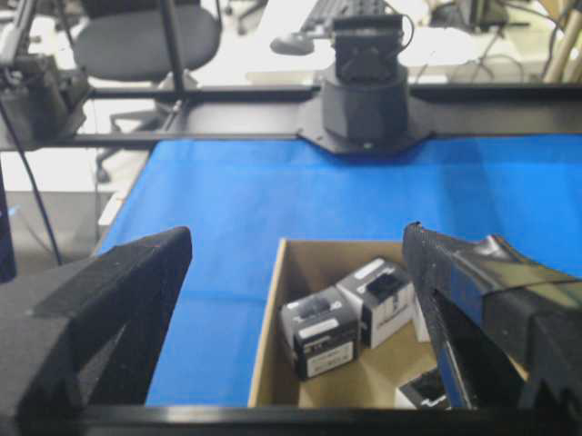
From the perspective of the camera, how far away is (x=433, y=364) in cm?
52.8

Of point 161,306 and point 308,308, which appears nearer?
point 161,306

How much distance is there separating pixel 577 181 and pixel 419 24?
2.256 feet

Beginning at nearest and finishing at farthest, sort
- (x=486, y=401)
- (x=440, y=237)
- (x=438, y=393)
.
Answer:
1. (x=486, y=401)
2. (x=440, y=237)
3. (x=438, y=393)

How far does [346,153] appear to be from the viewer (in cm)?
80.1

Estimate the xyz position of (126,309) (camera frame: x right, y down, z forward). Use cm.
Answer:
(-3.1, 1.6, 11.5)

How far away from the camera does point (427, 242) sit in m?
0.14

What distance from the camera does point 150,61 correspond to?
1.75m

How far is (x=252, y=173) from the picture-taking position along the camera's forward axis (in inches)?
31.35

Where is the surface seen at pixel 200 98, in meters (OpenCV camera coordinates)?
(-0.144, -0.212, 0.982)

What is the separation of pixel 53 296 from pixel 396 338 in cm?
48.8

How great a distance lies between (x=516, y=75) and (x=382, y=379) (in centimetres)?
84.6

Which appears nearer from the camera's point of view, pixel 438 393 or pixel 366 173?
pixel 438 393

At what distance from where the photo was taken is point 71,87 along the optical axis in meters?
0.94

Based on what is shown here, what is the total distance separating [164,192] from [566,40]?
793 mm

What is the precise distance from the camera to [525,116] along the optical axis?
34.66 inches

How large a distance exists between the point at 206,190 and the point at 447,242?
65.6 centimetres

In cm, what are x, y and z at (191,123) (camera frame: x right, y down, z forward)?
(-14.9, -15.9, 91.8)

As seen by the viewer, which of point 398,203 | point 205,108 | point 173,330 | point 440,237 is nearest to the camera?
point 440,237

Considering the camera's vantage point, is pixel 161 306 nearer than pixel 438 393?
Yes

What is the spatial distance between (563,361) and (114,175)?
2.06 meters

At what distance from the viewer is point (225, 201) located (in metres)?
0.75

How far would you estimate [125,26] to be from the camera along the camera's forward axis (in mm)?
2010
